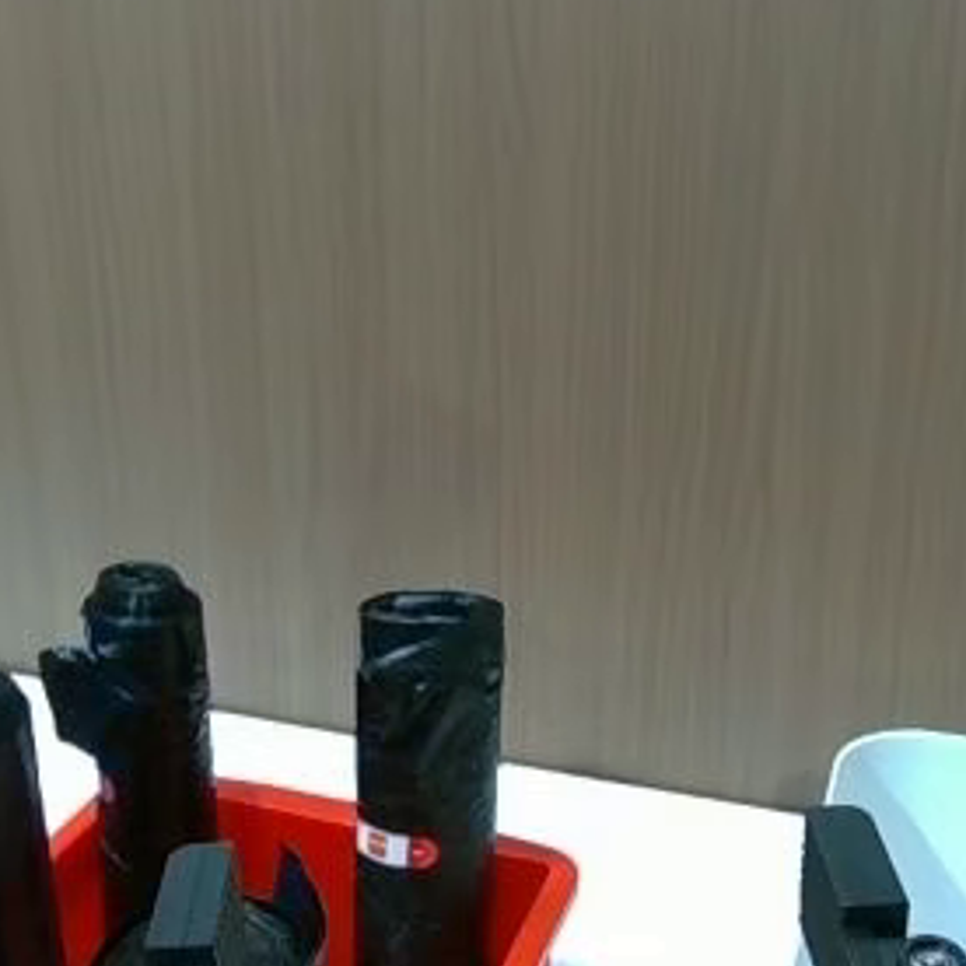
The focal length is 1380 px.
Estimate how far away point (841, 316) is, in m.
0.54
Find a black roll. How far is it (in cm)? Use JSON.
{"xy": [432, 670], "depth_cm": 41.0}
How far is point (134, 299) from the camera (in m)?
0.64
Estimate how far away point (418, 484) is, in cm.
62.2
